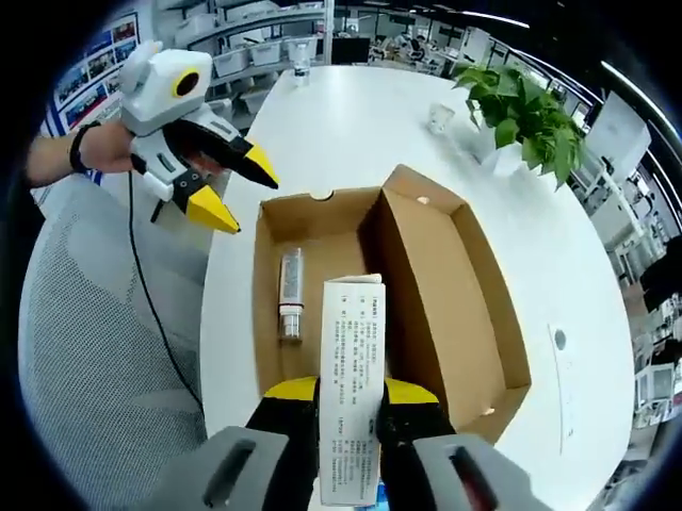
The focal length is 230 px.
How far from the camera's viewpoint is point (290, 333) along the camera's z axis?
0.810 ft

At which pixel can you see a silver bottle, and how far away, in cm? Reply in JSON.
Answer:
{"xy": [290, 293], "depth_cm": 26.0}

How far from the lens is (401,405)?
77mm

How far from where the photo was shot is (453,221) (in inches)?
13.32

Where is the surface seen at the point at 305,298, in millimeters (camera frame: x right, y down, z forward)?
(-59, 33, 287)

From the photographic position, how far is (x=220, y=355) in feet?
0.813

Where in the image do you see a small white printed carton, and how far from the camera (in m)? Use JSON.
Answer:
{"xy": [352, 373], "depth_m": 0.087}

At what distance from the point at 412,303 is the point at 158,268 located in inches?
13.25

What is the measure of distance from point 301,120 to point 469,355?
657 millimetres

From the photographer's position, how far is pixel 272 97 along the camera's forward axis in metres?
0.624

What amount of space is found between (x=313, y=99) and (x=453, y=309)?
2.567 ft

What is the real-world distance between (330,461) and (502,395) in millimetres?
264

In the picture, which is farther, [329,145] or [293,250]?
[329,145]

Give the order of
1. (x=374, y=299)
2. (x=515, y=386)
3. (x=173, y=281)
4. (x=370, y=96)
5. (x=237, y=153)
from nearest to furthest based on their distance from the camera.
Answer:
(x=374, y=299), (x=237, y=153), (x=515, y=386), (x=173, y=281), (x=370, y=96)

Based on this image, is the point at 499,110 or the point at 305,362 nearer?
the point at 305,362

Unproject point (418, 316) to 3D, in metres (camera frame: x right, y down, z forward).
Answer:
(0.066, 0.043, 0.212)

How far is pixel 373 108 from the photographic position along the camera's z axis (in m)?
0.580

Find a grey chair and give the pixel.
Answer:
[96,351]

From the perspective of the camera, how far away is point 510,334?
0.795ft

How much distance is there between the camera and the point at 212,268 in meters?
0.302
